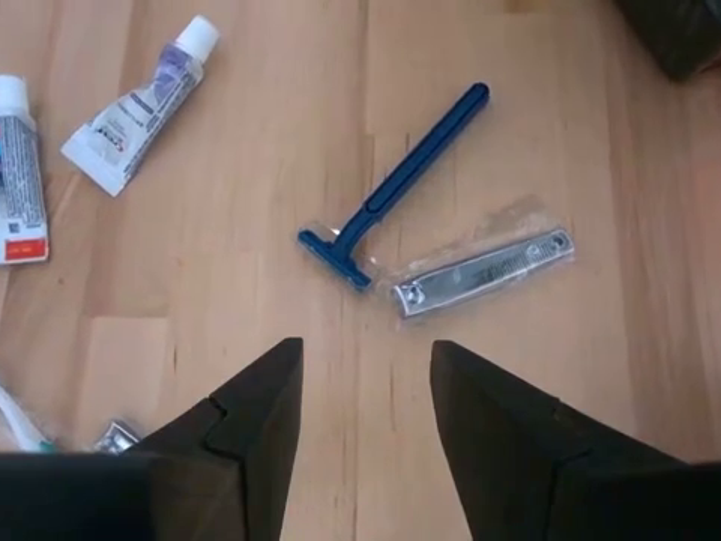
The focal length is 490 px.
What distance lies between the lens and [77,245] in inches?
9.44

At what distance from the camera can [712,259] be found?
0.209 meters

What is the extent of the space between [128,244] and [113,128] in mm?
60

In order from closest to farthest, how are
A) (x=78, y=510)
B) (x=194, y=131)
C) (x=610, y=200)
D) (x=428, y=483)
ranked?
(x=78, y=510) → (x=428, y=483) → (x=610, y=200) → (x=194, y=131)

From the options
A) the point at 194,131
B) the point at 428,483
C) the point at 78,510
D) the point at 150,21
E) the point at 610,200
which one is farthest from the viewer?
the point at 150,21

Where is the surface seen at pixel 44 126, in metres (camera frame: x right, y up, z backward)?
(-0.176, 0.080, -0.260)

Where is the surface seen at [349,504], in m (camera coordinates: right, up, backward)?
(-0.005, -0.096, -0.198)

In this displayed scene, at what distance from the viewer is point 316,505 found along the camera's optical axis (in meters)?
0.199

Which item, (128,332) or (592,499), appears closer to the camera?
(592,499)

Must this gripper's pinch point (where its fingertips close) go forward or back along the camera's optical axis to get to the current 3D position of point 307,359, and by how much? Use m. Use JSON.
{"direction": "forward", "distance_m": 0.105}

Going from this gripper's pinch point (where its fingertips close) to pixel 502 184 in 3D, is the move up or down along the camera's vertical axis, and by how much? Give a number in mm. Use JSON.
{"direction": "up", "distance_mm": 59}

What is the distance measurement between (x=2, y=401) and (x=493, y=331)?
0.743ft

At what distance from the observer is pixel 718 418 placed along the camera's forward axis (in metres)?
0.194

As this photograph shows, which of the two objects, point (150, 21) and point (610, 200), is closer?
point (610, 200)

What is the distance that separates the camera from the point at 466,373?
0.086m

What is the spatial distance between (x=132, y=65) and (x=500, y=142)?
0.665ft

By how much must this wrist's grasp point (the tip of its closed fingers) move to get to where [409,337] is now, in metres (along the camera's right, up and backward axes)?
(0.017, -0.010, -0.103)

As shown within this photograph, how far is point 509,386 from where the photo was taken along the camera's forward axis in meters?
0.081

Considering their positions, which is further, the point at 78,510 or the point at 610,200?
the point at 610,200

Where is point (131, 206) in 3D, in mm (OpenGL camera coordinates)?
(-117, 33, -242)

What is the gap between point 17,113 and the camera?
0.244 metres

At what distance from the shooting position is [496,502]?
0.075 meters

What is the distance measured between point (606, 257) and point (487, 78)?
10.1 centimetres

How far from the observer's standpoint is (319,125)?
0.797 ft

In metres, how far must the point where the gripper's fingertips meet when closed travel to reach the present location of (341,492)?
0.116

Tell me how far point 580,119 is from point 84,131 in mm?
243

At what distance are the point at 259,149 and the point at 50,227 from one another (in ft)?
0.385
